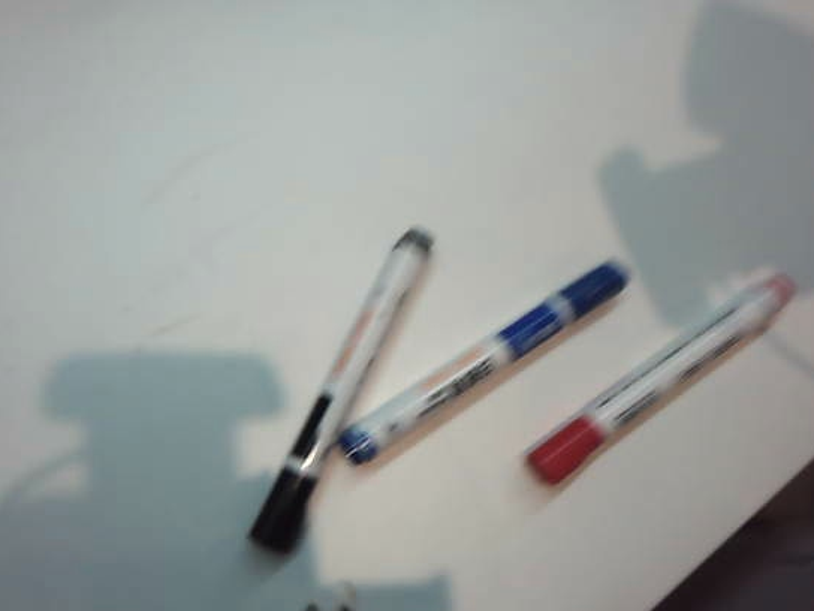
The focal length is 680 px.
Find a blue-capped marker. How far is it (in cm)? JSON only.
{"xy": [395, 418], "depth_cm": 27.0}
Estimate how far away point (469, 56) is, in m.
0.318
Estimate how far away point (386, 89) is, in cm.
31.0
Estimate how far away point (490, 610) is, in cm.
27.7
